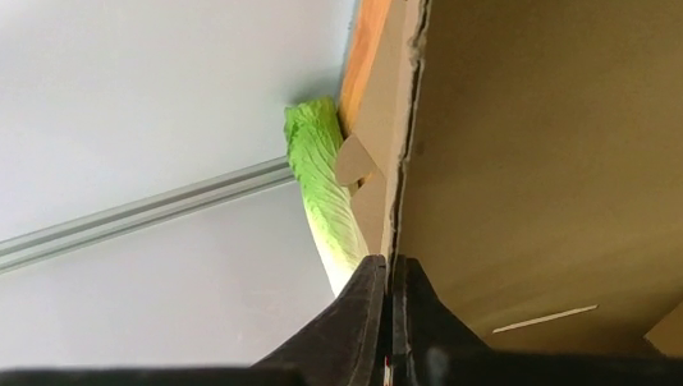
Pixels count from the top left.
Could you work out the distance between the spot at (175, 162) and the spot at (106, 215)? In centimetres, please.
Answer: ~13.0cm
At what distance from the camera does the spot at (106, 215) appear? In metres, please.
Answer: ~0.793m
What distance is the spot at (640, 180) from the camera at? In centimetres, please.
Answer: ~19.2cm
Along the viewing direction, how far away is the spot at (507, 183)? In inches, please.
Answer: ~6.5in
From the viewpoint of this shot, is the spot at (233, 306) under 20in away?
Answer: no
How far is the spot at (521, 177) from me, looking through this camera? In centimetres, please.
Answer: ~16.5cm
